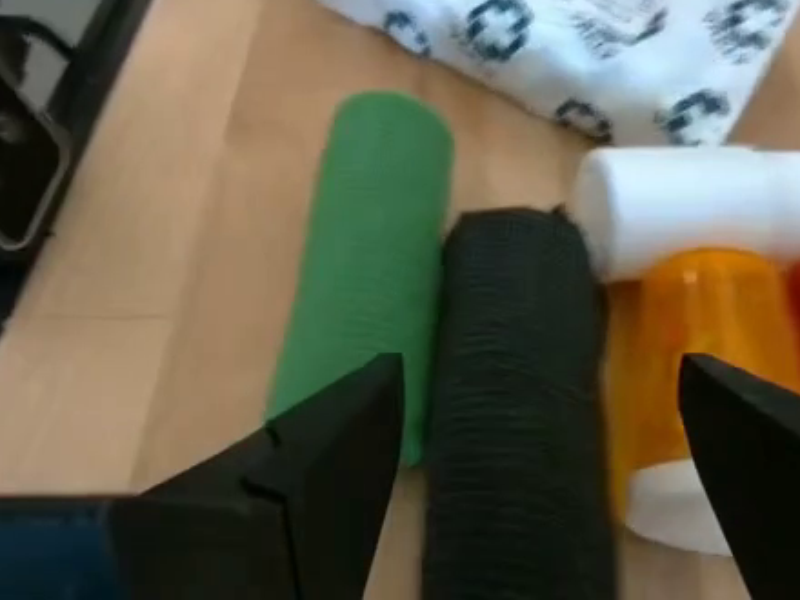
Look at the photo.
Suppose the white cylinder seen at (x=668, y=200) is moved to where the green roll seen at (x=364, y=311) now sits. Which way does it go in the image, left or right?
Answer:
left
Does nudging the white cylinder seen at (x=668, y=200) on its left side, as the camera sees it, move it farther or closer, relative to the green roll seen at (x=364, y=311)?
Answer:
farther
